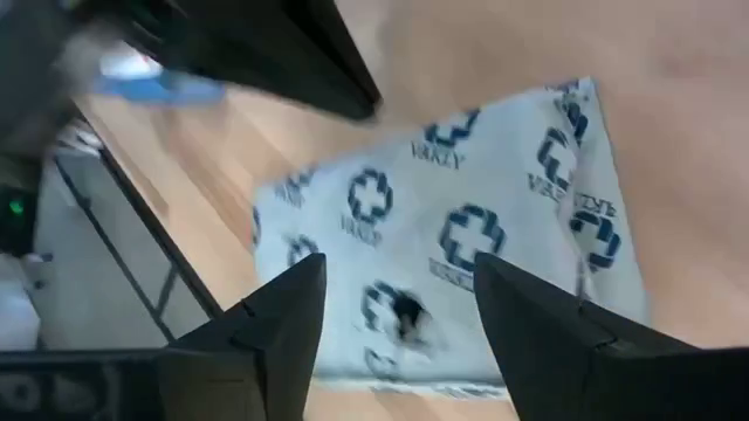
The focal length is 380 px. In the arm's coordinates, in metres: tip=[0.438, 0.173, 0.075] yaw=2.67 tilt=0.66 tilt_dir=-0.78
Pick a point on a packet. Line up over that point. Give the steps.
Packet: pixel (445, 244)
Going straight down, the gripper lands at: (492, 233)
Gap right in the image ≈ -0.021 m
Gap up in the image ≈ -0.009 m
Image right, in the arm's axes = (cos(yaw), sin(yaw)) = (cos(2.67), sin(2.67)) = (-0.891, 0.454)
Image up, in the arm's axes = (-sin(yaw), cos(yaw)) = (-0.454, -0.891)
Move = gap right * image right + gap up * image up = -0.021 * (-0.891, 0.454) + (-0.009) * (-0.454, -0.891) = (0.023, -0.002) m
Goal = tip + move = (0.438, 0.173) + (0.023, -0.002) = (0.461, 0.171) m
Distance to move = sqrt(0.023^2 + (-0.002)^2) = 0.023 m
Lined up to begin with (within 0.02 m)? 0.023 >= 0.02, so no
